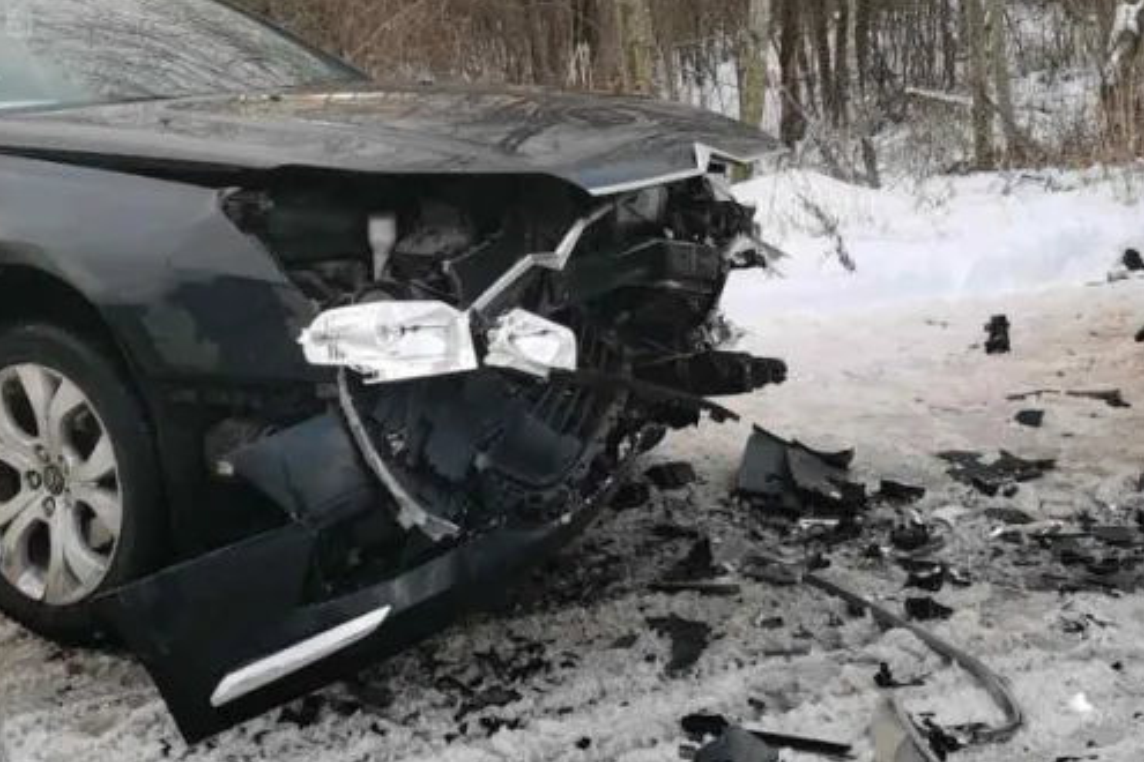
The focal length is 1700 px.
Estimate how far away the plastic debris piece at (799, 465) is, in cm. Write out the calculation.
Opposite edges: (738, 463), (865, 495)
True size ≈ 36.8 cm
Apparent size = sqrt((865 - 738)^2 + (495 - 463)^2) = 131 px
Depth = focal length * true size / apparent size = 1700 * 36.8 / 131 = 477.6 cm
